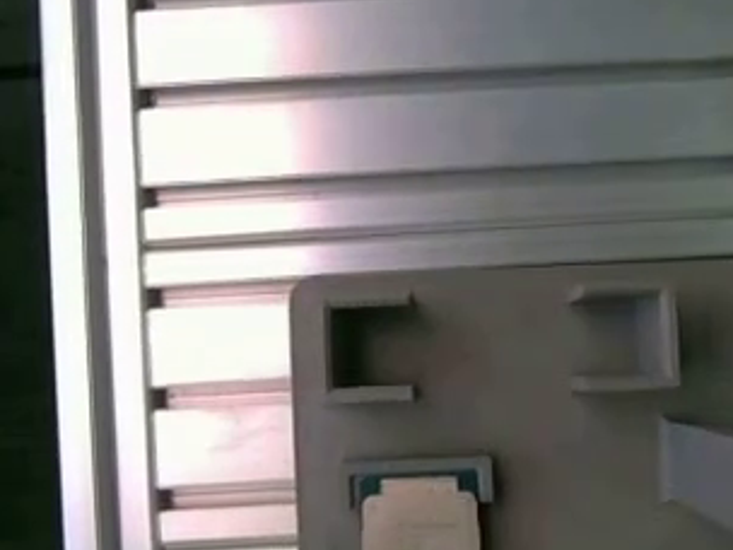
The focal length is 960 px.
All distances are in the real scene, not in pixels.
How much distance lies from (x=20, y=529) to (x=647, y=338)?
106.2cm

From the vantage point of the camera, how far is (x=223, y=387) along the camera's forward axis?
38.4cm

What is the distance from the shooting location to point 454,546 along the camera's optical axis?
13.75 inches

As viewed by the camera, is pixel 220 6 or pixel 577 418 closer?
pixel 577 418

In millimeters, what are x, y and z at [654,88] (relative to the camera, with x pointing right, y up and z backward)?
(116, 75, -380)

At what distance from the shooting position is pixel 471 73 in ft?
1.265

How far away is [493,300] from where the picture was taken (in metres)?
0.372

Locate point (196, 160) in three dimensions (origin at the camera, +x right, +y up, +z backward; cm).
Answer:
(-6.7, 4.5, -38.9)

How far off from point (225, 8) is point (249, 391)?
15.4 cm

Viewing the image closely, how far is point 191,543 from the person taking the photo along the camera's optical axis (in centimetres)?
37.9

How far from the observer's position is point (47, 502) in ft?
3.995

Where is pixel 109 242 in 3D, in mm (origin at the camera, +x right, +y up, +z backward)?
(-101, 13, -388)

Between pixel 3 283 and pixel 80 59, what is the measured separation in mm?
928

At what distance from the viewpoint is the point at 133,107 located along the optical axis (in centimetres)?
39.2

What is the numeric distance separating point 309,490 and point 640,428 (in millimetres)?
130

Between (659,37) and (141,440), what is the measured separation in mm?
261

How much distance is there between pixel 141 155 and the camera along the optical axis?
1.282ft

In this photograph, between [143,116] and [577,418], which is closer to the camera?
[577,418]

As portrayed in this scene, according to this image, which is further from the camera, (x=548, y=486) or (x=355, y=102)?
(x=355, y=102)

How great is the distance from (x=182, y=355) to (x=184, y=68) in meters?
0.114

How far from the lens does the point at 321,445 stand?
37.0 centimetres
